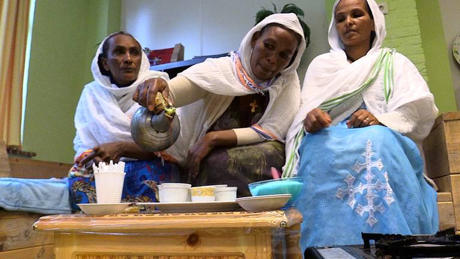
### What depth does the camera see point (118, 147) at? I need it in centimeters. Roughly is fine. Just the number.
295

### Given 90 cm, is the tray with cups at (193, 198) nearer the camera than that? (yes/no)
no

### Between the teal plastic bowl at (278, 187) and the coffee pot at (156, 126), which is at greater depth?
coffee pot

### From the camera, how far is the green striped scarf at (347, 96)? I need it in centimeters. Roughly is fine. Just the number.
286

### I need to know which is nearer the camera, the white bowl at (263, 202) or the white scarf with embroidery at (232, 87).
white bowl

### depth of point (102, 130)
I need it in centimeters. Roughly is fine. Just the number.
316

